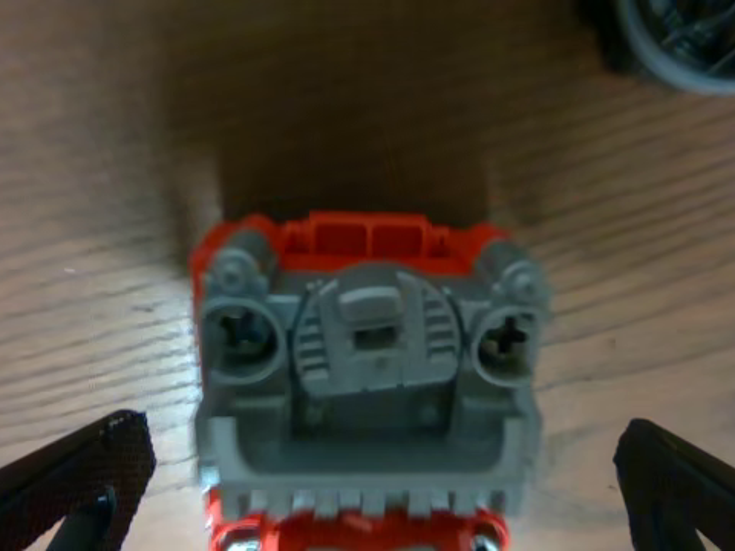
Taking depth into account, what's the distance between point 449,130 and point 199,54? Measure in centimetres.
Approximately 6.0 centimetres.

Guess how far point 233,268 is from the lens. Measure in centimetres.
Approximately 7.4 centimetres.

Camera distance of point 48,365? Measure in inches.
Approximately 5.3 inches.

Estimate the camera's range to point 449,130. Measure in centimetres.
Approximately 11.9 centimetres.

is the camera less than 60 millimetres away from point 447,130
Nope.

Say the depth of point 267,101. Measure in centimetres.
Approximately 11.5 centimetres.

